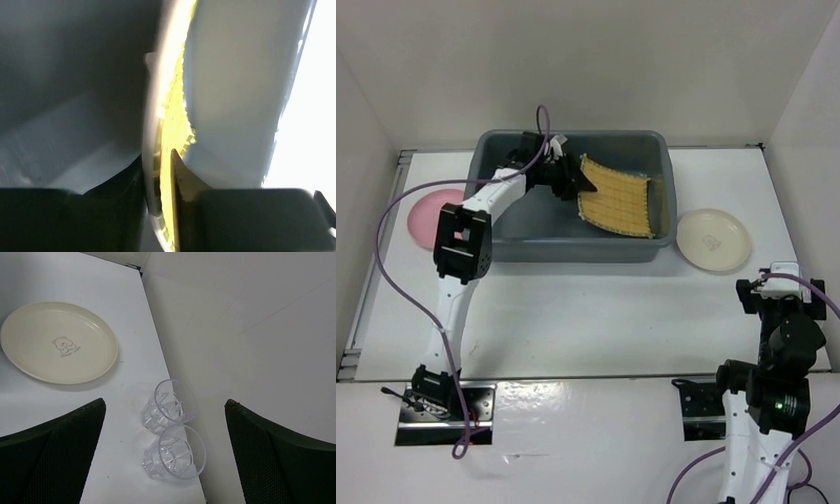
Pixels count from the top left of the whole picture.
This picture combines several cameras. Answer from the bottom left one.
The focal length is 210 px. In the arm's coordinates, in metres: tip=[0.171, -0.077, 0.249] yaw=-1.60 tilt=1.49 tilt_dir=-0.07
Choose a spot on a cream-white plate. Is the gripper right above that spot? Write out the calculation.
Cream-white plate: pixel (59, 342)
Going straight down, the gripper lands at: (102, 467)
Gap right in the picture ≈ -0.129 m
Gap up in the picture ≈ 0.217 m
Picture right, in the arm's axes = (cos(yaw), sin(yaw)) = (cos(-1.60), sin(-1.60)) = (-0.029, -1.000)
Picture up, in the arm's axes = (-sin(yaw), cos(yaw)) = (1.000, -0.029)
Move = gap right × picture right + gap up × picture up = -0.129 × (-0.029, -1.000) + 0.217 × (1.000, -0.029) = (0.221, 0.123) m
Goal = tip + move = (0.171, -0.077) + (0.221, 0.123) = (0.392, 0.046) m
Length of the move = √(0.221² + 0.123²) = 0.253 m
Lined up (within 0.02 m)? 0.253 ≥ 0.02, so no
